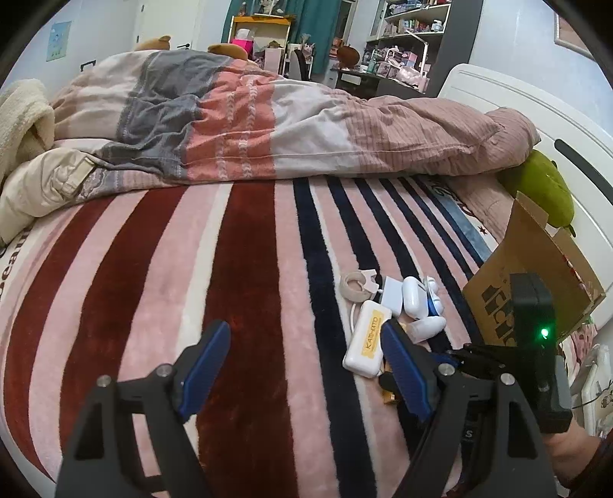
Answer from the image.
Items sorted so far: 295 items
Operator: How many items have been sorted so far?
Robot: 295 items
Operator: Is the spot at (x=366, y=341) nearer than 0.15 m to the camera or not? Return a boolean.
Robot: False
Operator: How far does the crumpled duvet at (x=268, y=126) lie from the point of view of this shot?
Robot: 0.370 m
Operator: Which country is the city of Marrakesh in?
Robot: Morocco
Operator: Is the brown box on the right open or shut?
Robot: The box is open, with its flaps sticking up.
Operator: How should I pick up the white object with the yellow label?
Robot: Grip it gently by its sides.
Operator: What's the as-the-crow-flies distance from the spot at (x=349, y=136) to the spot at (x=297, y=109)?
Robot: 0.116 m
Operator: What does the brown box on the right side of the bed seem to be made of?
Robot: It seems to be made of cardboard.
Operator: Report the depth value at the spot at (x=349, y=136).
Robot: 0.410 m
